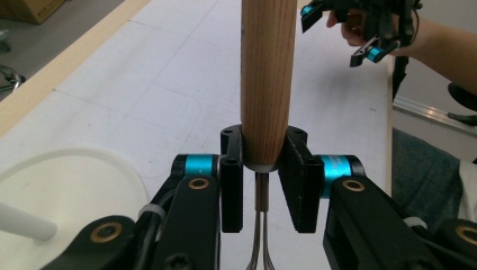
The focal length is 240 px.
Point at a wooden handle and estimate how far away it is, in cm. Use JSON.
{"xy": [269, 15], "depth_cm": 7.7}
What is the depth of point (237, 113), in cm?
37.8
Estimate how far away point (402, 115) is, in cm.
135.9
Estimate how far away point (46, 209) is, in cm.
26.7
